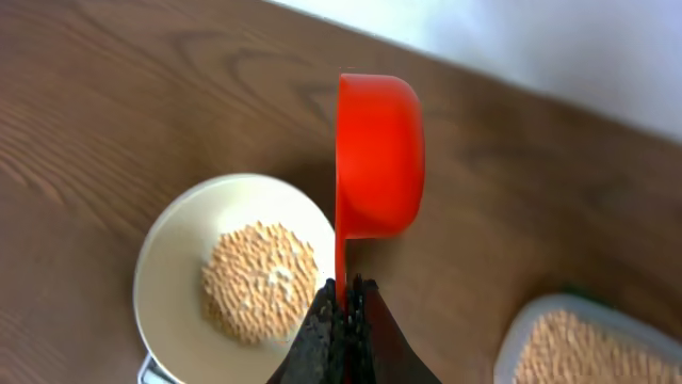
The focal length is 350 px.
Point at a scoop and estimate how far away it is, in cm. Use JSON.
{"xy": [379, 131], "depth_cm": 10.5}
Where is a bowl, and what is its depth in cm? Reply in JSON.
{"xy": [232, 201], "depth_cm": 31.0}
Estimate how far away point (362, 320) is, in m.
0.072
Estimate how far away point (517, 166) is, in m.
0.375
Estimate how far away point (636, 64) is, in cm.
31.4
